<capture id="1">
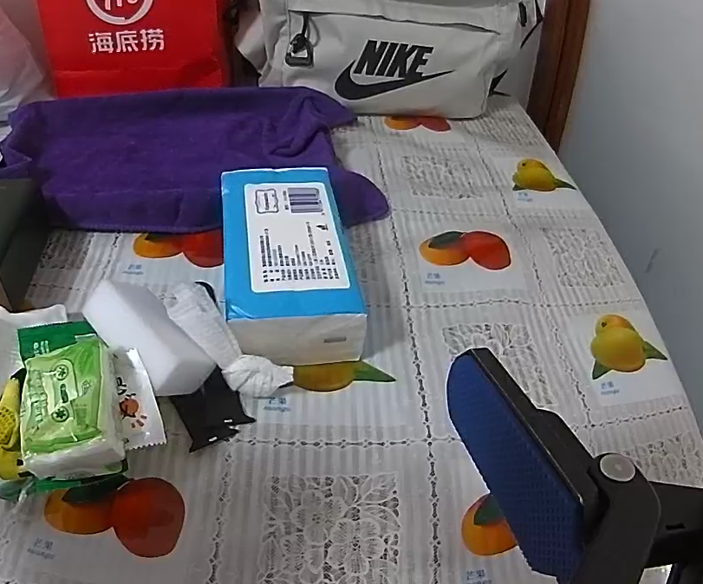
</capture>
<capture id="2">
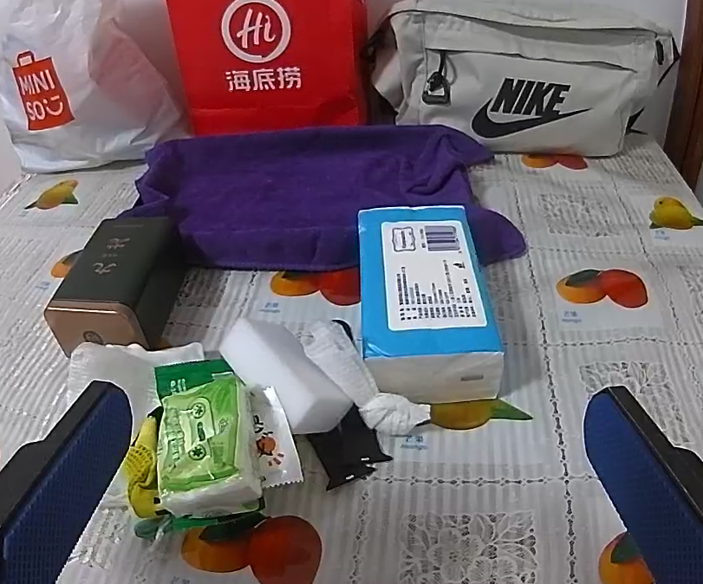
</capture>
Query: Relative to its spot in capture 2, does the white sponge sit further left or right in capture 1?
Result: Left.
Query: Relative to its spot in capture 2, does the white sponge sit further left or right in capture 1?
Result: Left.
